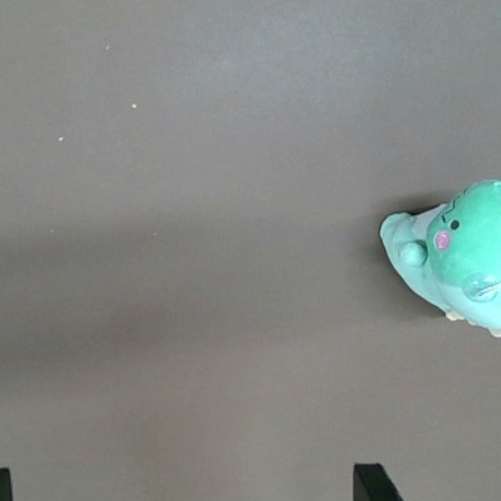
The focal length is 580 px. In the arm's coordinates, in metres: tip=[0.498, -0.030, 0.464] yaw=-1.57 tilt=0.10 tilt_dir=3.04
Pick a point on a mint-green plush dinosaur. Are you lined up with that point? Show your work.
Mint-green plush dinosaur: pixel (482, 256)
Spot straight below the gripper: (211, 226)
Gap right in the picture ≈ 0.218 m
Gap up in the picture ≈ -0.002 m
Picture right, in the arm's axes = (cos(yaw), sin(yaw)) = (cos(-1.57), sin(-1.57)) = (0.001, -1.000)
Picture up, in the arm's axes = (-sin(yaw), cos(yaw)) = (1.000, 0.001)
Move = gap right × picture right + gap up × picture up = 0.218 × (0.001, -1.000) + (-0.002) × (1.000, 0.001) = (-0.002, -0.218) m
New position = tip + move = (0.498, -0.030) + (-0.002, -0.218) = (0.496, -0.248) m
Length of the move = √((-0.002)² + (-0.218)²) = 0.218 m
Lined up (within 0.02 m)? 0.218 ≥ 0.02, so no
